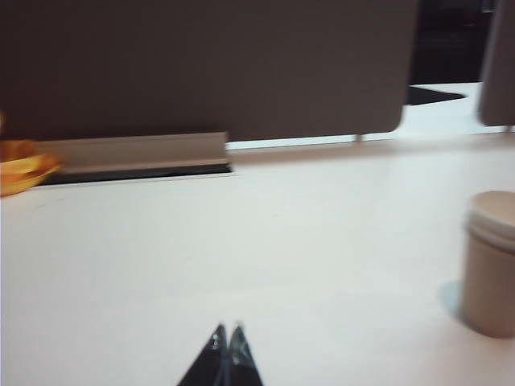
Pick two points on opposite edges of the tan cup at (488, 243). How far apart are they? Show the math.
Real size ~ 12.9 cm
Opposite edges: (488, 192), (488, 335)
Apparent size = 335 - 192 = 143 px
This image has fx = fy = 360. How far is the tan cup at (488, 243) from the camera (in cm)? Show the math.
Depth = focal length * real size / apparent size = 360 * 12.9 / 143 = 32.5 cm
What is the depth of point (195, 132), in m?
0.76
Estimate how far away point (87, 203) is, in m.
0.58
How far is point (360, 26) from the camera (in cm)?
72.5
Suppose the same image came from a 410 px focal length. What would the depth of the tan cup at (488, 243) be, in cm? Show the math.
Depth = focal length * real size / apparent size = 410 * 12.9 / 143 = 37.0 cm
